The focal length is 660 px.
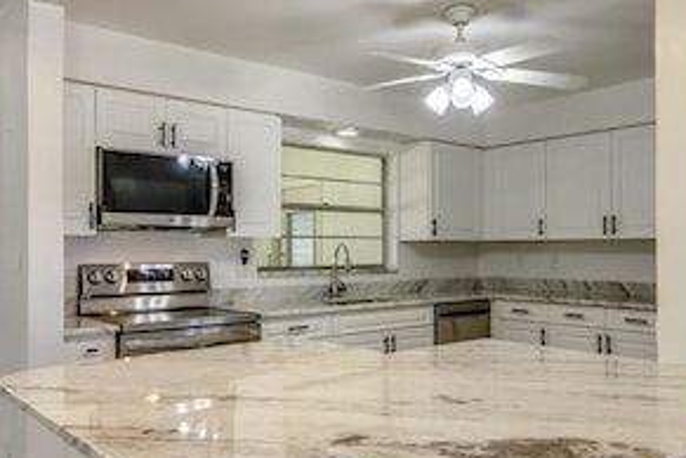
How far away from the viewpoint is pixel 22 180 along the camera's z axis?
2.72m

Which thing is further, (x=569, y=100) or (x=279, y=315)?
(x=569, y=100)

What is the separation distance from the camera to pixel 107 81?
3360mm

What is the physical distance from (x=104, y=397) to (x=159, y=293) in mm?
2445

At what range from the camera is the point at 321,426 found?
1.20m

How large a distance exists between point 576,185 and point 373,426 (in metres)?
3.90

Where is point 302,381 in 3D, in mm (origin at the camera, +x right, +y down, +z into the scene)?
(-97, 368, 1590)

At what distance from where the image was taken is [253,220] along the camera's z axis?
400 cm

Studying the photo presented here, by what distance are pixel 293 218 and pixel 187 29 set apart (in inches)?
69.4

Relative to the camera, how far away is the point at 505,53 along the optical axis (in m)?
2.80

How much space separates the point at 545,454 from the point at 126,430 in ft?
2.34

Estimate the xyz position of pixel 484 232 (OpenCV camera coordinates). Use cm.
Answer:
(114, 3, 533)

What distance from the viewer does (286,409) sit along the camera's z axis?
133cm

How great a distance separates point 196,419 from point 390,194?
4076mm

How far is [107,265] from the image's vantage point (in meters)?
3.66

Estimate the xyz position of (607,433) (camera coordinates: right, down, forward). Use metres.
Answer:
(0.45, 0.35, 1.13)

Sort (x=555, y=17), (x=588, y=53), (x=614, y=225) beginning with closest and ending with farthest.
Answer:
1. (x=555, y=17)
2. (x=588, y=53)
3. (x=614, y=225)

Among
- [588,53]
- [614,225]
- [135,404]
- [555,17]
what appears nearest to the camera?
[135,404]

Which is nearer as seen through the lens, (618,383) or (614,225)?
(618,383)

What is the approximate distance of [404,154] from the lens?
16.9ft

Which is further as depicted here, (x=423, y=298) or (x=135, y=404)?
(x=423, y=298)

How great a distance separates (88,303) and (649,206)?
3.44 m

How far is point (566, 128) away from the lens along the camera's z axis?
4768 mm
